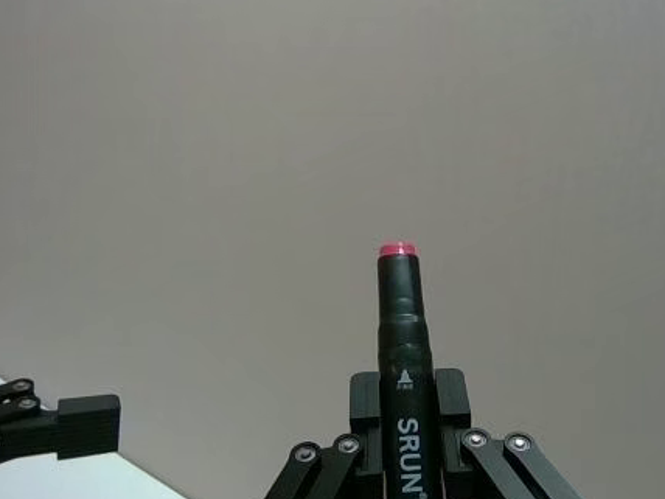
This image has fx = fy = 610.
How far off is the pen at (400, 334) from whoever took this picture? Approximately 15.8 centimeters.
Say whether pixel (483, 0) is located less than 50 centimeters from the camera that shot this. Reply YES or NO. YES.
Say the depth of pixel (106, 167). Approximately 53.0 centimeters.
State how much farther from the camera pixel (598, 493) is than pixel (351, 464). Approximately 17.3 centimeters.
